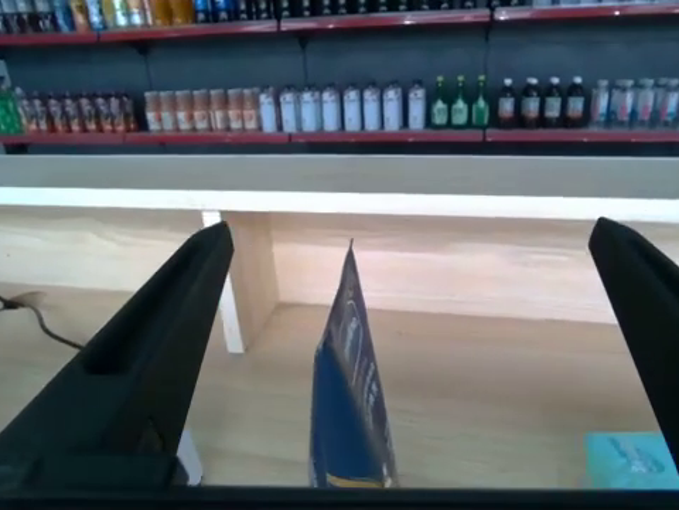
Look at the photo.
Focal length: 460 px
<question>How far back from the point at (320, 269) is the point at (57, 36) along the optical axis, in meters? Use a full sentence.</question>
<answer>How much farther the point at (57, 36) is than the point at (320, 269) from the camera: 1.499 m.</answer>
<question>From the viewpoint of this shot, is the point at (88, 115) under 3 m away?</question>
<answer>yes</answer>
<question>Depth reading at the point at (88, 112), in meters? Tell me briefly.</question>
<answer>The point at (88, 112) sits 2.160 m from the camera.</answer>
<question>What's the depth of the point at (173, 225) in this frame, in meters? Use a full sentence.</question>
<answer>From the viewpoint of this photo, the point at (173, 225) is 0.590 m away.</answer>
